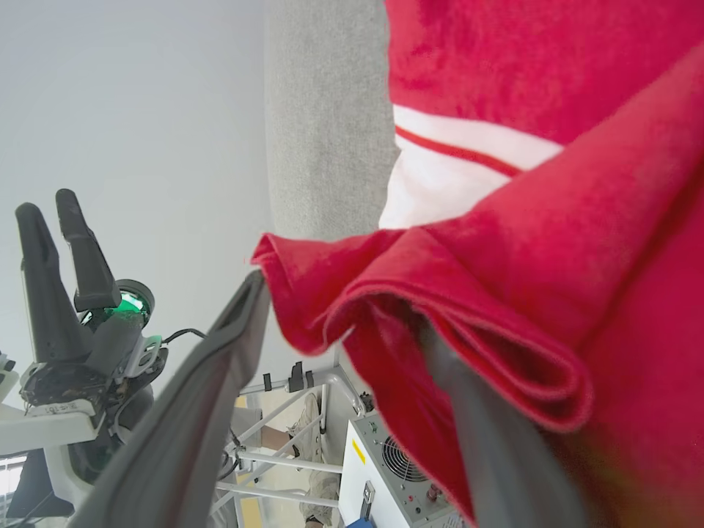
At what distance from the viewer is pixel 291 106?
1.021ft

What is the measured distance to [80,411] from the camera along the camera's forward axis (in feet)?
0.59

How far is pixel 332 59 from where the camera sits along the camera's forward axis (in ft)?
0.73

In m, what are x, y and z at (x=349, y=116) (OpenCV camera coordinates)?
(-0.002, -0.087, 0.210)

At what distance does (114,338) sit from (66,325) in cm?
2.5

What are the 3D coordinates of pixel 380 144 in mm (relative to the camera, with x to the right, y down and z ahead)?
(15, -62, 183)

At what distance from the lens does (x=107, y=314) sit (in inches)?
8.43

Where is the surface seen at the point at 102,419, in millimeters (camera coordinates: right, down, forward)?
(-137, 86, 189)

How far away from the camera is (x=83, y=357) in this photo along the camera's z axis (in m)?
0.19

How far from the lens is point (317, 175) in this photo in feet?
0.89

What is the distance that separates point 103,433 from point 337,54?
10.50 inches

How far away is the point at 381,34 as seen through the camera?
17.0 cm

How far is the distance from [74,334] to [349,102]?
199 mm

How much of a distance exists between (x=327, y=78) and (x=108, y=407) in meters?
0.24

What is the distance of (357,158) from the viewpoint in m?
0.21

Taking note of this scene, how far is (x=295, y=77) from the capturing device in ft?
0.97
